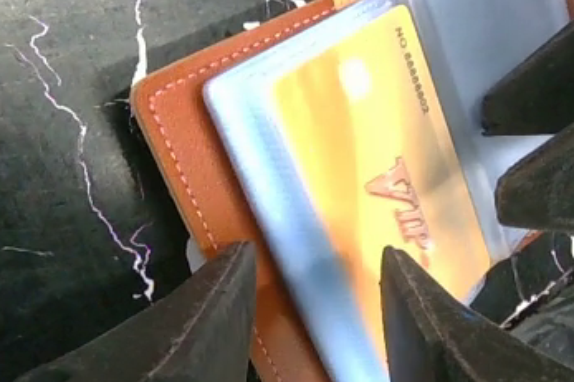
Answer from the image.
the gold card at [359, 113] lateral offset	Right: 0.4 inches
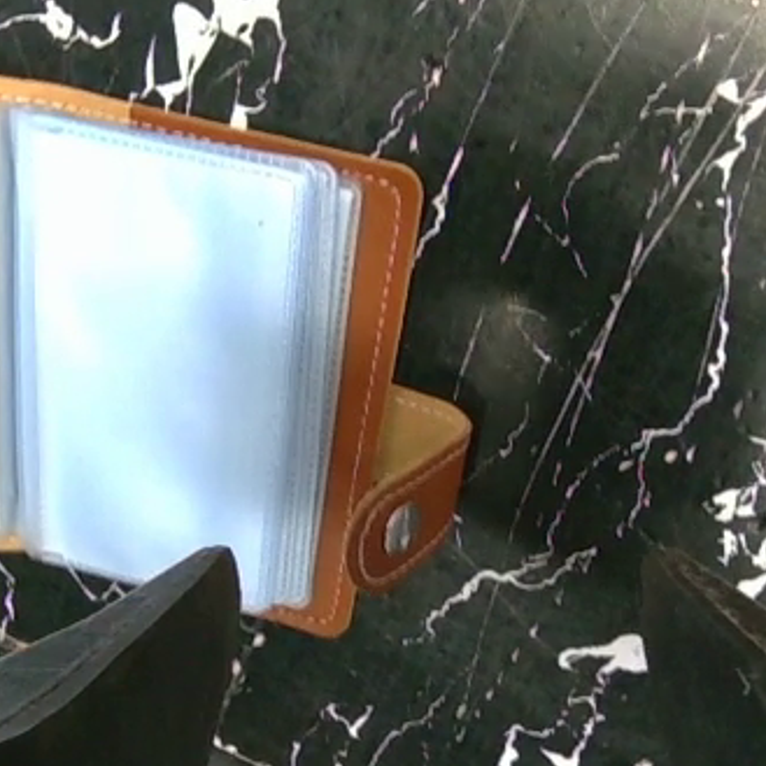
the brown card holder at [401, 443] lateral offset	Left: 0.3 inches
